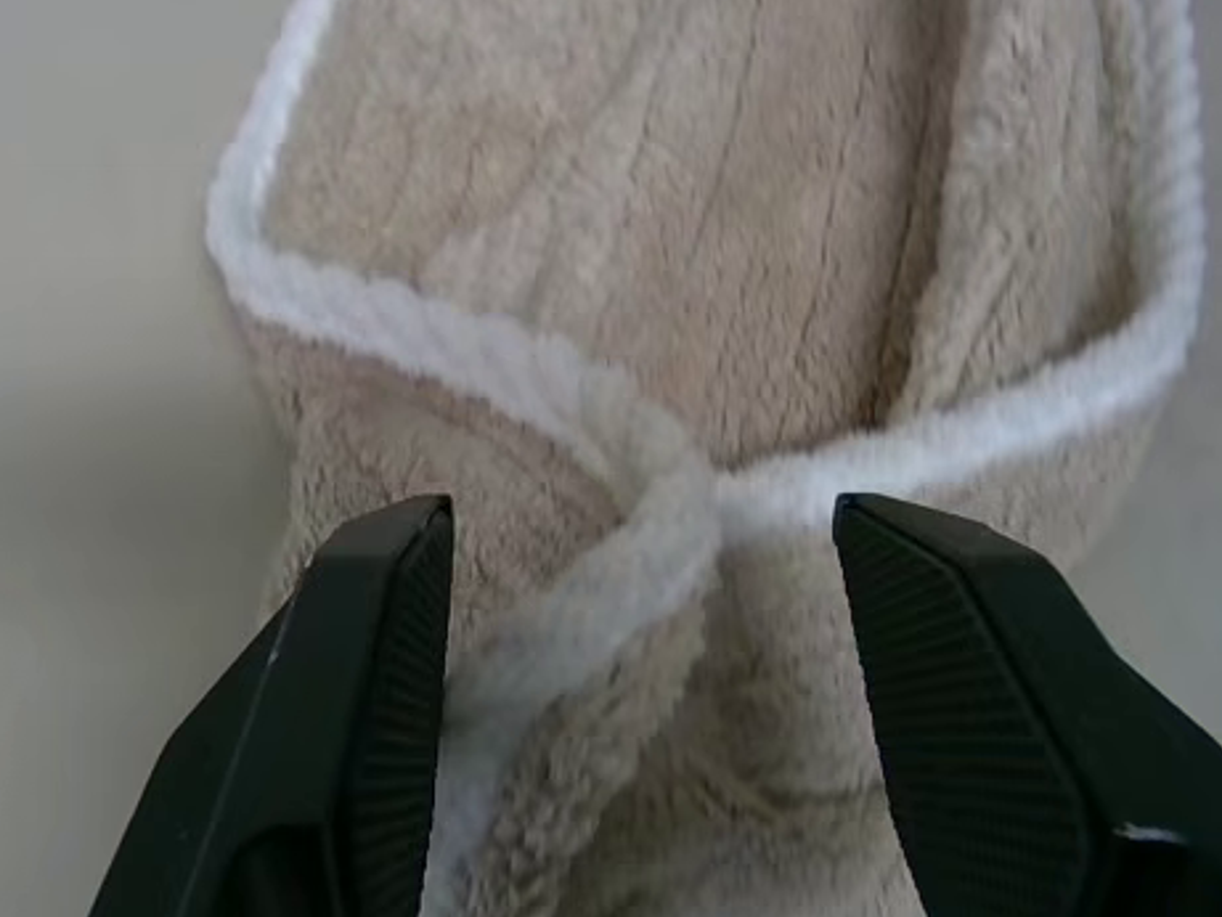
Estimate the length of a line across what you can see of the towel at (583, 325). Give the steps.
Physical size ≈ 14.4 cm
Edges: (219, 179), (1094, 531)
Size in the image = √((1094 - 219)² + (531 - 179)²) = 943 px
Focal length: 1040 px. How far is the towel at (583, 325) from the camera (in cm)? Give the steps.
Depth = focal length × physical size / size in the image = 1040 × 14.4 / 943 = 15.9 cm
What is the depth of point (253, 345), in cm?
15.7
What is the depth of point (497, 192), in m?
0.161
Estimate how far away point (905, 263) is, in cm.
14.9
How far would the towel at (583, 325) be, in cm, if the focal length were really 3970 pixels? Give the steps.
Depth = focal length × physical size / size in the image = 3970 × 14.4 / 943 = 60.6 cm
